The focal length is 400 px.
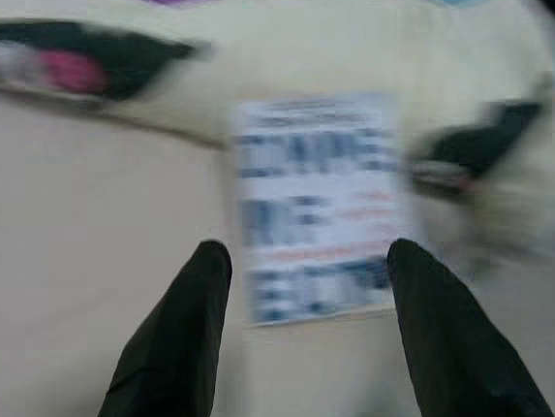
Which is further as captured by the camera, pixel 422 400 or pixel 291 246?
pixel 291 246

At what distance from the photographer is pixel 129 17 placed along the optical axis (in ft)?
1.117

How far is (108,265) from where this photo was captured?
1.050 feet

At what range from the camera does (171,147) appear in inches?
15.70

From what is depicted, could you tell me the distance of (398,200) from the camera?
14.10 inches

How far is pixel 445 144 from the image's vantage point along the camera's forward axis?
0.378 m

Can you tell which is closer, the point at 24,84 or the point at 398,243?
the point at 398,243

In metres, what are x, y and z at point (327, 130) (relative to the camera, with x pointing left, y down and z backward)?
(-0.046, -0.072, -0.368)

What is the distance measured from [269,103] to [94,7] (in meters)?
0.211

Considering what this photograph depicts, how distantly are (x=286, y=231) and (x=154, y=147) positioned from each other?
163 mm

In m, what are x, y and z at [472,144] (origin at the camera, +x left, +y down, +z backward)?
(-0.184, -0.060, -0.374)

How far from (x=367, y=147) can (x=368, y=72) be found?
82 millimetres

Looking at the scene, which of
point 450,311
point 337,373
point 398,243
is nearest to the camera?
point 450,311

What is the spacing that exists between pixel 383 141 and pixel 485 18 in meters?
0.186

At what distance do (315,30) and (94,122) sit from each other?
23.9 centimetres

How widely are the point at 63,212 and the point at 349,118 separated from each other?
10.55 inches

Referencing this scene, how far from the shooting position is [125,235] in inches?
13.30

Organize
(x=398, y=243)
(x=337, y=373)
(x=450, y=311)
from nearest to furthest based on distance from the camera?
(x=450, y=311), (x=398, y=243), (x=337, y=373)

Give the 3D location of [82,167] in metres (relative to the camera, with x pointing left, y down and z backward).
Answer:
(0.181, -0.038, -0.365)

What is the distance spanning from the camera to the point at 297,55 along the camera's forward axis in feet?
1.257

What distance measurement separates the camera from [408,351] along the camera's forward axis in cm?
8.5

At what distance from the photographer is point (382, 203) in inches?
13.94

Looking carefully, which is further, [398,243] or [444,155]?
[444,155]
